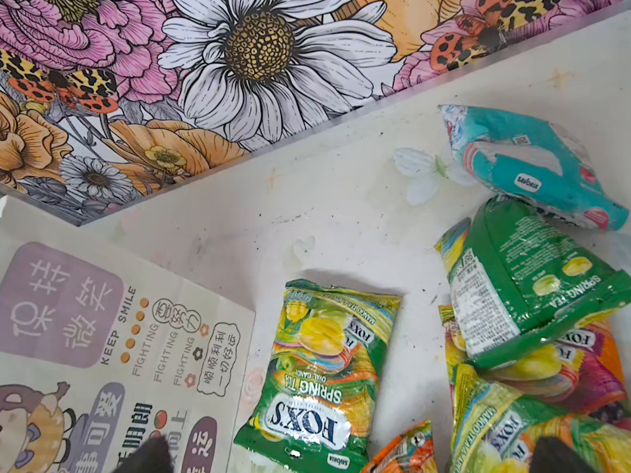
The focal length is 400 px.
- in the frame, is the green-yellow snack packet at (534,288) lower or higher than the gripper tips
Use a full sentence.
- In the frame, the green-yellow snack packet at (534,288) appears higher than the gripper tips.
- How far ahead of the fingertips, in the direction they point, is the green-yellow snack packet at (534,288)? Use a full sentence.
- Projected onto the approach axis, the distance from the fingertips to the green-yellow snack packet at (534,288) comes to 0.168 m.
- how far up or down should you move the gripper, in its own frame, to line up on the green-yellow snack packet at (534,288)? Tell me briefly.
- Move the gripper 0.070 m down.
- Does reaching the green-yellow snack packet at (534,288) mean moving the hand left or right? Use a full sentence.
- From the hand's current position, the green-yellow snack packet at (534,288) is to the right.
